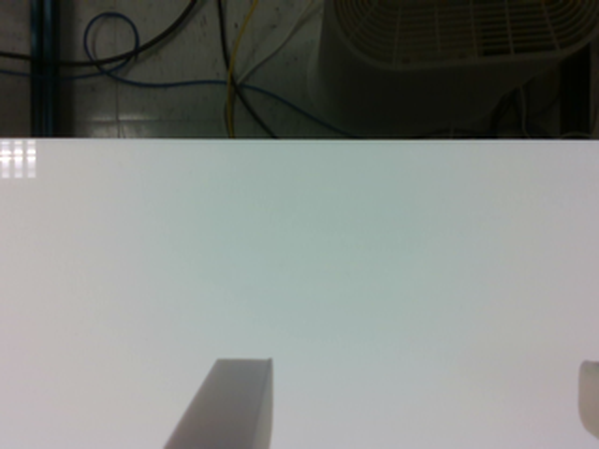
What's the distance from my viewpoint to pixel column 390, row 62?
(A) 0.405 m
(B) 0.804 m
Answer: (B)
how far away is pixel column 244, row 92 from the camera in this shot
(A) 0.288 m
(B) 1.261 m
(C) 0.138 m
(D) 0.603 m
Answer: (B)
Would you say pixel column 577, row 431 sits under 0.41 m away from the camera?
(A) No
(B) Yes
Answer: (B)
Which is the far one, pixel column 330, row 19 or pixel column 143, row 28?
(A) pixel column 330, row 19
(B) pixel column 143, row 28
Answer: (B)
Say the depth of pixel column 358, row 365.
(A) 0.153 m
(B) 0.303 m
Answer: (B)
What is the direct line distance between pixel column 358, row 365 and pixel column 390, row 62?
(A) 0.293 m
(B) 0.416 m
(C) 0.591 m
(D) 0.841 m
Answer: (C)
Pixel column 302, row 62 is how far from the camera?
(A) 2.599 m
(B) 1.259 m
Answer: (B)
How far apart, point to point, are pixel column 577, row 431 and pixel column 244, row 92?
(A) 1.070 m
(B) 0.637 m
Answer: (A)
